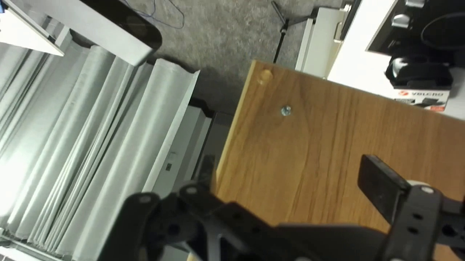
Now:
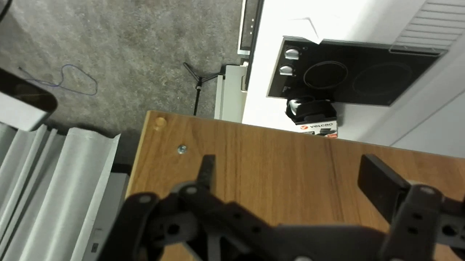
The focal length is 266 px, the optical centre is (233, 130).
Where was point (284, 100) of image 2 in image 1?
[388, 57]
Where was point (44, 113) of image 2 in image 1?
[150, 49]
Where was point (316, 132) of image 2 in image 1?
[416, 101]
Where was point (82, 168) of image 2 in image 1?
[164, 97]
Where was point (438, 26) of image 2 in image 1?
out of view
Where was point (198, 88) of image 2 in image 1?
[283, 32]
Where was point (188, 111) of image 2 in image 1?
[268, 56]
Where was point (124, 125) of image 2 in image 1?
[204, 62]
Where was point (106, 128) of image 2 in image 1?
[188, 62]
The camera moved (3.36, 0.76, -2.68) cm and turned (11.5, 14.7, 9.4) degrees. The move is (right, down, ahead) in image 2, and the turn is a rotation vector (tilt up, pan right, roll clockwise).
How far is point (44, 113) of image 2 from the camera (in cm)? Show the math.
Same point in image 1: (150, 49)
Lens distortion: small
With the camera's turn undone = (150, 49) rotated by (-11.5, -14.7, -9.4) degrees = (62, 120)
Disparity in x = 62 - 44 = 18 px
Pixels from centre = 62 - 233 = -171 px
Depth = (focal length * move right - pixels from centre * move ahead) / disparity = (266 * 3.36 - (-171) * (-2.68)) / 18 = (893.76 - 458.28) / 18 = 435.48 / 18 = 24.2 cm
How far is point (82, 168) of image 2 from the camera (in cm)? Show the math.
Same point in image 1: (164, 97)
Lens distortion: small
With the camera's turn undone = (164, 97) rotated by (-11.5, -14.7, -9.4) degrees = (84, 169)
Disparity in x = 84 - 82 = 2 px, too small to triangulate
Estimated depth ~ 278.1 cm
